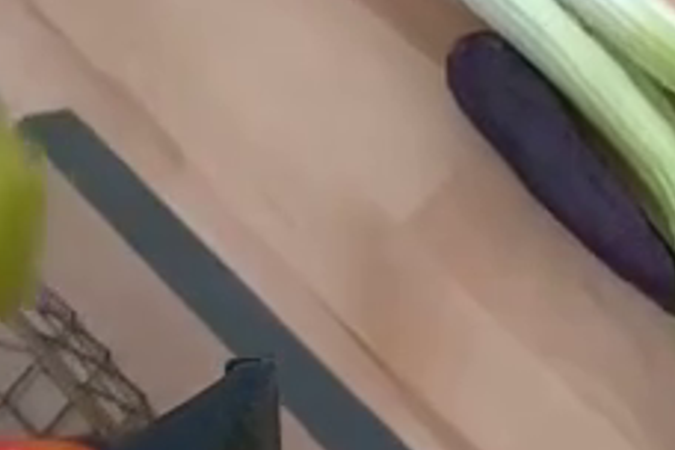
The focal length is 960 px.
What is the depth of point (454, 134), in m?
0.43
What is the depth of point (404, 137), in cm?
43.4
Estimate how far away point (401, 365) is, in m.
0.41
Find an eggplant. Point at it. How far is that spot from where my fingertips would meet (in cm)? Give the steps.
Where the fingertips would meet: pixel (539, 401), depth ≈ 10.9 cm
Eggplant: pixel (572, 167), depth ≈ 38.2 cm
Ahead = object depth − fingertip depth = 38.2 − 10.9 = 27.3 cm
Right of the fingertips ≈ 4.0 cm
Down from the fingertips ≈ -4.6 cm
Straight-line distance = √(ahead² + right² + down²) = √(27.3² + 4.0² + (-4.6)²) = 28.0 cm
